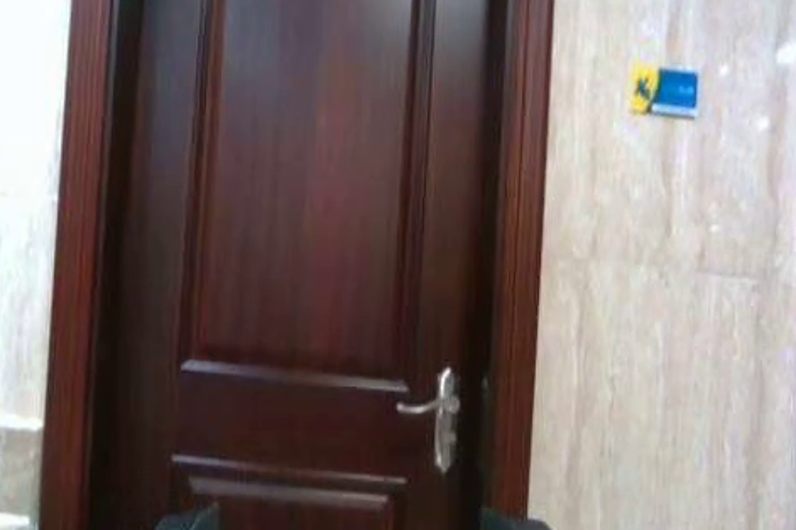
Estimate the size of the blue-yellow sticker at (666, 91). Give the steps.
Physical span ≈ 12.0 cm
Opposite edges: (633, 89), (697, 94)
Span in the image = √((697 - 633)² + (94 - 89)²) = 64 px
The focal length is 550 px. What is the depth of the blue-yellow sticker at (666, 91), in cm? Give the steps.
Depth = focal length × physical span / span in the image = 550 × 12.0 / 64 = 103.1 cm
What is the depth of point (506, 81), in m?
0.992
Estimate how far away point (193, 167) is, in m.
1.038
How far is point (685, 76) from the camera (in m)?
0.995
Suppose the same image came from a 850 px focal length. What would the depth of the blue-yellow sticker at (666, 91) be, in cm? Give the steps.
Depth = focal length × physical span / span in the image = 850 × 12.0 / 64 = 159.4 cm
